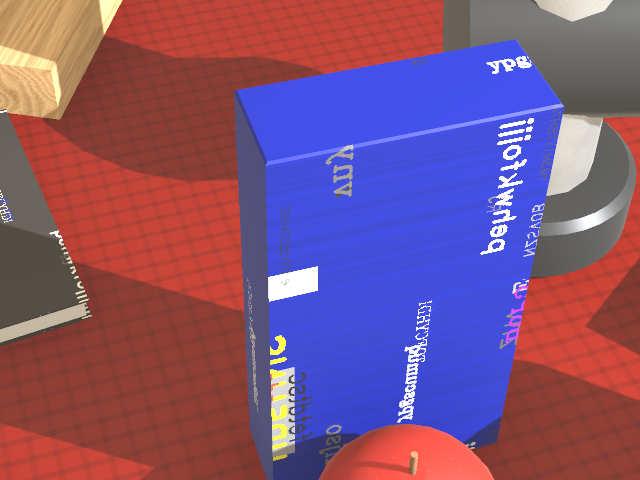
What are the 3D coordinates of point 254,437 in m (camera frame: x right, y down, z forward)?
(-0.027, 0.080, 0.487)

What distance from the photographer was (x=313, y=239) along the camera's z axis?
374mm

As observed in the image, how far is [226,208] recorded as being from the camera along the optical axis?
0.588 m

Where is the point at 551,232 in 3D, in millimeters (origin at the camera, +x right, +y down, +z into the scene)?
(103, -3, 534)

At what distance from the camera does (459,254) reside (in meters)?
0.401

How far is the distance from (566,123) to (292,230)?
0.194 m

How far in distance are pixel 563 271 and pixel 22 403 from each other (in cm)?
24.8

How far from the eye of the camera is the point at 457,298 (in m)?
0.417

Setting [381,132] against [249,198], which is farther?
[249,198]

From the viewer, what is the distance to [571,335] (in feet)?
1.752

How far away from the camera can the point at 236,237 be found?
1.884 feet

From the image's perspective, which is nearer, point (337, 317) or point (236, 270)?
point (337, 317)

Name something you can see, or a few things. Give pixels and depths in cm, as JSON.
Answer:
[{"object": "box", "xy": [388, 246], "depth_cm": 38.7}]

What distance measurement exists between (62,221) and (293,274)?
23.0 centimetres

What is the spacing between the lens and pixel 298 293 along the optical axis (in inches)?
15.33

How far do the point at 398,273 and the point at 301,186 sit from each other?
0.193ft

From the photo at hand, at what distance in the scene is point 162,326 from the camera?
53.5 cm

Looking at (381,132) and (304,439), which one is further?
(304,439)
